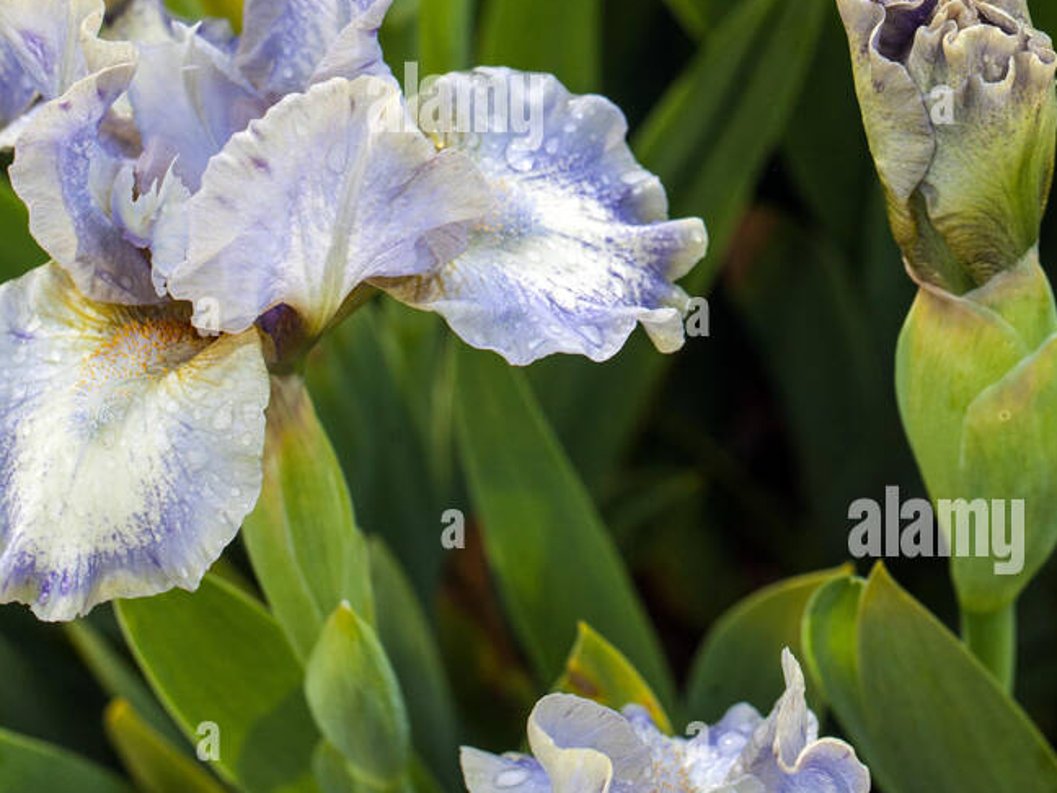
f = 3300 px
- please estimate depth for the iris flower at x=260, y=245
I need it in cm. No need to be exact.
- Around 32 centimetres
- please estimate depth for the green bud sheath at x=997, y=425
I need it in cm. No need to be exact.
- Around 34 centimetres
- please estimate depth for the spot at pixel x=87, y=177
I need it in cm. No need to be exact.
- Around 32 centimetres
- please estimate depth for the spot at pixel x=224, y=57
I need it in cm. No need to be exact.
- Around 33 centimetres
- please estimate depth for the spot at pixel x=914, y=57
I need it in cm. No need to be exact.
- Around 32 centimetres
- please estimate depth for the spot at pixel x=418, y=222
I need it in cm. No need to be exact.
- Around 32 centimetres
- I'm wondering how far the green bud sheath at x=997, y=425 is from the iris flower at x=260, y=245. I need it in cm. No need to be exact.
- Around 8 centimetres
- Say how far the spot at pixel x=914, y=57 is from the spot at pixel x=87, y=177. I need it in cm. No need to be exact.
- Around 8 centimetres
